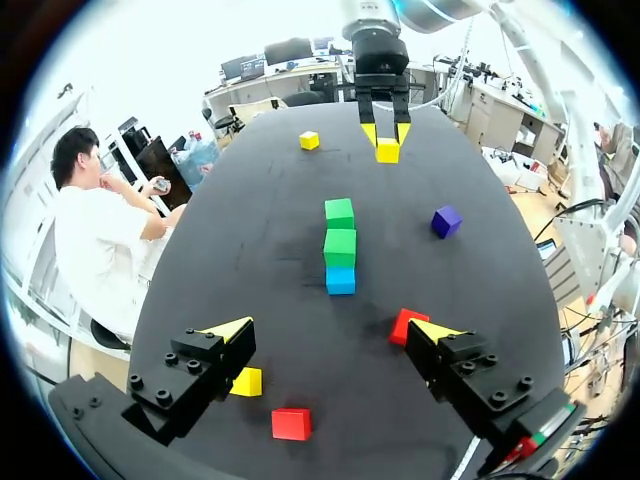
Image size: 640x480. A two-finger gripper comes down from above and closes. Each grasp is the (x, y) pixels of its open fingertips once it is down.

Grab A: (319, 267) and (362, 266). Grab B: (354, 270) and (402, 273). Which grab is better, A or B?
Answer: A

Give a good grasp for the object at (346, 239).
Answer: [[317, 264], [364, 264]]

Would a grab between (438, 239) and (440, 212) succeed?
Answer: Yes

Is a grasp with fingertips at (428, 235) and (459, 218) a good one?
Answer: Yes

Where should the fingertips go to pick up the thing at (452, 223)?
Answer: [[432, 210], [457, 243]]

